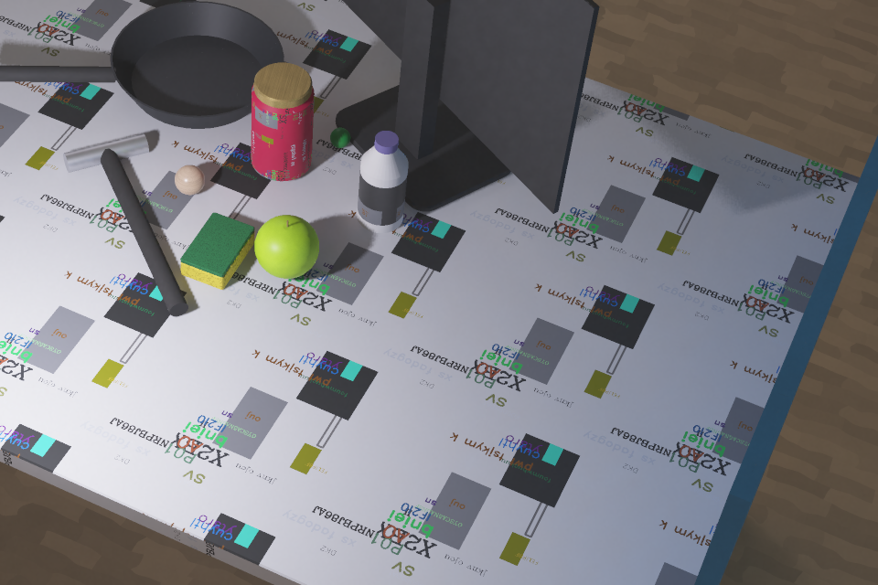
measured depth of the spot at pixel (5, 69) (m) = 2.32
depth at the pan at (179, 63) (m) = 2.46
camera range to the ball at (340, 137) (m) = 2.36
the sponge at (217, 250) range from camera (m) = 2.20
